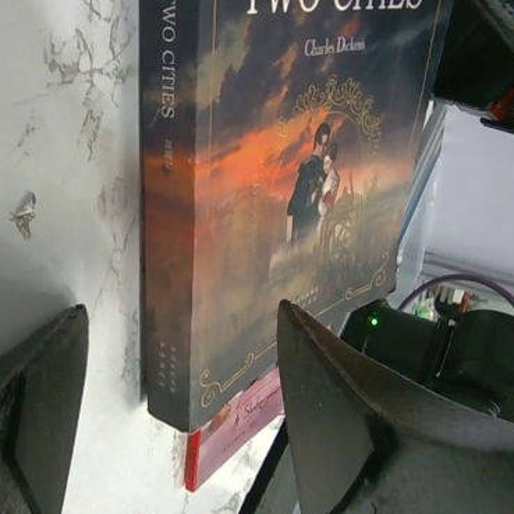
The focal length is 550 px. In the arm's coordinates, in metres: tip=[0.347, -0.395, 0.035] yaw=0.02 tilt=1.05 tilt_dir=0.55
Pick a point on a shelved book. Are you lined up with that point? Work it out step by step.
Shelved book: pixel (294, 25)
Spot straight below the gripper: (110, 291)
Gap right in the picture ≈ 0.056 m
Gap up in the picture ≈ 0.073 m
Picture right, in the arm's axes = (cos(yaw), sin(yaw)) = (cos(0.02), sin(0.02)) = (1.000, 0.020)
Picture up, in the arm's axes = (-sin(yaw), cos(yaw)) = (-0.020, 1.000)
Move = gap right · picture right + gap up · picture up = 0.056 · (1.000, 0.020) + 0.073 · (-0.020, 1.000) = (0.055, 0.074) m
Goal = tip + move = (0.347, -0.395) + (0.055, 0.074) = (0.402, -0.321) m
Distance to move = √(0.055² + 0.074²) = 0.092 m
Lined up (within 0.02 m)? 0.092 ≥ 0.02, so no
